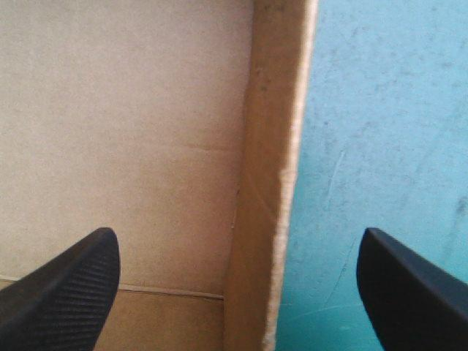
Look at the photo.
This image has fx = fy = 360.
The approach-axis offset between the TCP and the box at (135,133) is 8.1 centimetres.
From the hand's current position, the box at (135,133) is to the left.
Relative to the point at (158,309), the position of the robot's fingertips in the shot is higher.
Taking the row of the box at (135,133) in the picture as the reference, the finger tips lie below it.
